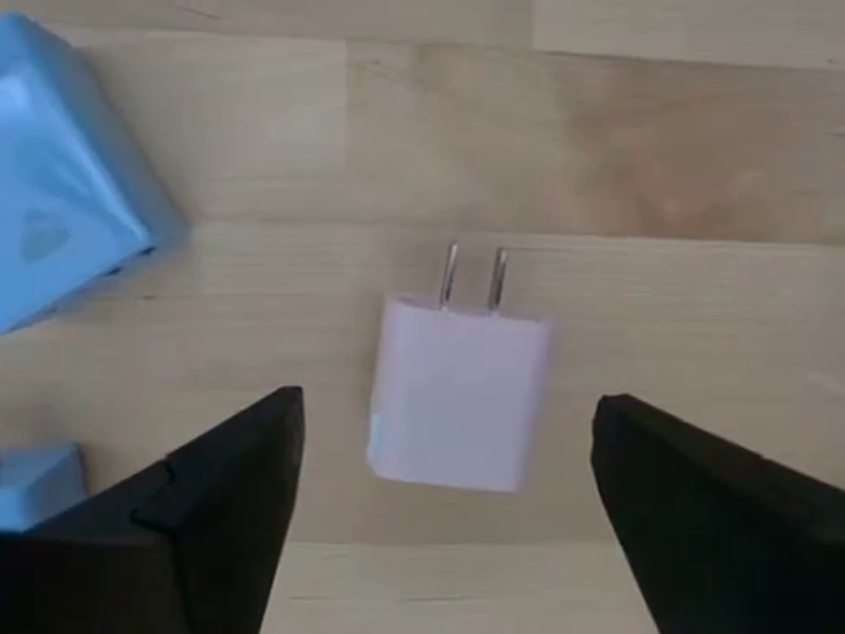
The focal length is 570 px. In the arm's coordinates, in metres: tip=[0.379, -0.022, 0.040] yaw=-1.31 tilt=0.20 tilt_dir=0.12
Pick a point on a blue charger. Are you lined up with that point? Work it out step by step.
Blue charger: pixel (6, 168)
Where the gripper would land: (439, 370)
Error right in the picture ~ -0.095 m
Error up in the picture ~ 0.047 m
Picture right, in the arm's axes = (cos(yaw), sin(yaw)) = (cos(-1.31), sin(-1.31)) = (0.258, -0.966)
Picture up, in the arm's axes = (-sin(yaw), cos(yaw)) = (0.966, 0.258)
Move = error right * picture right + error up * picture up = -0.095 * (0.258, -0.966) + 0.047 * (0.966, 0.258) = (0.021, 0.104) m
New position = tip + move = (0.379, -0.022) + (0.021, 0.104) = (0.400, 0.082) m
Distance to move = sqrt(0.021**2 + 0.104**2) = 0.106 m
Lined up (within 0.02 m)? 0.106 >= 0.02, so no
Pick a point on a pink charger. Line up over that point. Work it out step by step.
Pink charger: pixel (460, 391)
Where the gripper would land: (439, 370)
Error right in the picture ~ 0.006 m
Error up in the picture ~ -0.006 m
Picture right, in the arm's axes = (cos(yaw), sin(yaw)) = (cos(-1.31), sin(-1.31)) = (0.258, -0.966)
Picture up, in the arm's axes = (-sin(yaw), cos(yaw)) = (0.966, 0.258)
Move = error right * picture right + error up * picture up = 0.006 * (0.258, -0.966) + (-0.006) * (0.966, 0.258) = (-0.004, -0.007) m
New position = tip + move = (0.379, -0.022) + (-0.004, -0.007) = (0.375, -0.029) m
Distance to move = sqrt((-0.004)**2 + (-0.007)**2) = 0.008 m
Already lined up (within 0.02 m)? 0.008 < 0.02, so yes
